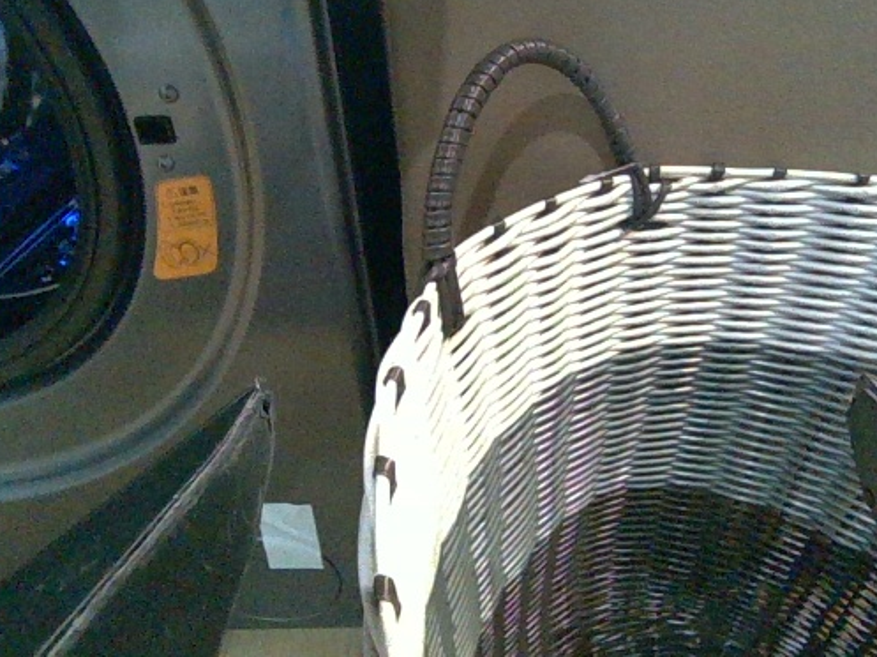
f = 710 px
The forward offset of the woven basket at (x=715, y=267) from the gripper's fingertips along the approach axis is 27 cm.
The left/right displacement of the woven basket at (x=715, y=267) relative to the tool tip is 12 cm to the right.
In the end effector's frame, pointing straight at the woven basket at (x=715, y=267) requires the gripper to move down.
